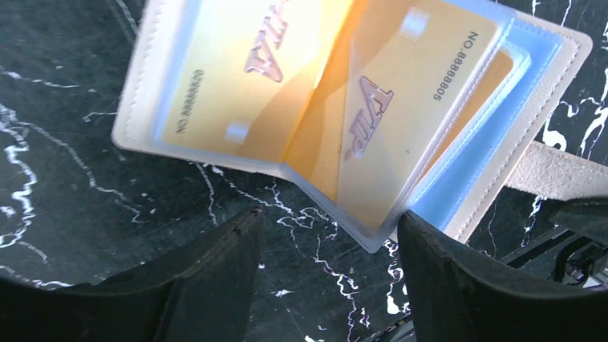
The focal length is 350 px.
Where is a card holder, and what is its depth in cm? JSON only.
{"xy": [353, 86], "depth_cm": 12.9}
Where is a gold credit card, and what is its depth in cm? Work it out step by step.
Pixel: (265, 30)
Edge pixels: (190, 38), (318, 77)
Apparent span = sqrt((318 - 190)^2 + (77 - 38)^2) = 134 px
True span: about 4.8 cm
Depth = focal length * true span / apparent span = 350 * 4.8 / 134 = 12.5 cm
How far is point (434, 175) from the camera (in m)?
0.127
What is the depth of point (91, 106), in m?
0.124
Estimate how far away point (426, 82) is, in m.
0.115
